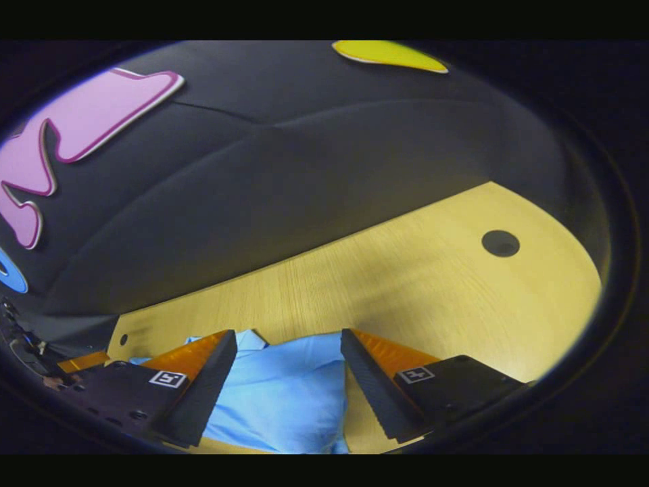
1. For this image, is the camera closer to the spot at pixel (163, 152) or not, when compared with the spot at pixel (452, 219)?
(A) No
(B) Yes
(B)
2. Which has more distance from the camera: the spot at pixel (154, 325) or the spot at pixel (331, 379)?
(A) the spot at pixel (154, 325)
(B) the spot at pixel (331, 379)
(A)
3. How far away from the viewer does the spot at pixel (368, 161) sit?
(A) 11.6 cm
(B) 22.3 cm
(B)
4. Check if the spot at pixel (251, 281) is closer to camera than the spot at pixel (224, 190).
(A) Yes
(B) No
(B)
